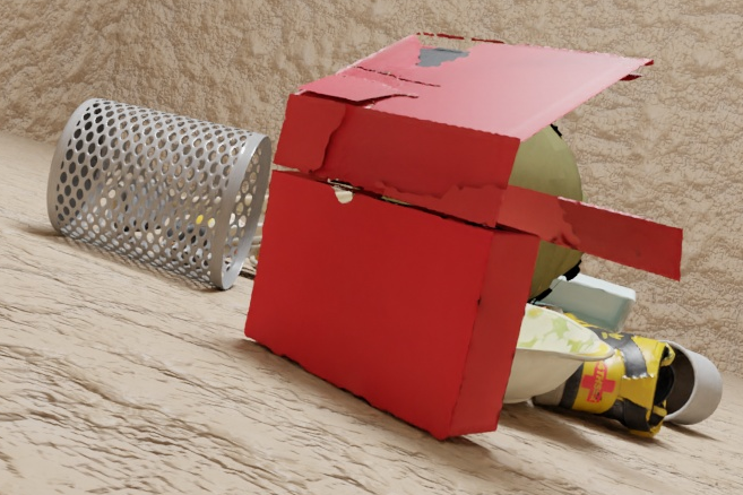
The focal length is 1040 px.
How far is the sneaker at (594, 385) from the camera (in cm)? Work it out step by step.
Edge pixels: (536, 396), (657, 432)
Real span across the view ≈ 12.0 cm
Span in the image = √((657 - 536)² + (432 - 396)²) = 126 px
Depth = focal length × real span / span in the image = 1040 × 12.0 / 126 = 99.0 cm
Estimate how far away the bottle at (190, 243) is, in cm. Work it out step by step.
Edge pixels: (158, 242), (209, 242)
Real span across the view ≈ 5.6 cm
Span in the image = 209 - 158 = 51 px
Depth = focal length × real span / span in the image = 1040 × 5.6 / 51 = 114.2 cm
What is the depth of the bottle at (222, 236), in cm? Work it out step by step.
Edge pixels: (192, 221), (259, 221)
Real span across the view ≈ 8.6 cm
Span in the image = 259 - 192 = 67 px
Depth = focal length × real span / span in the image = 1040 × 8.6 / 67 = 133.5 cm
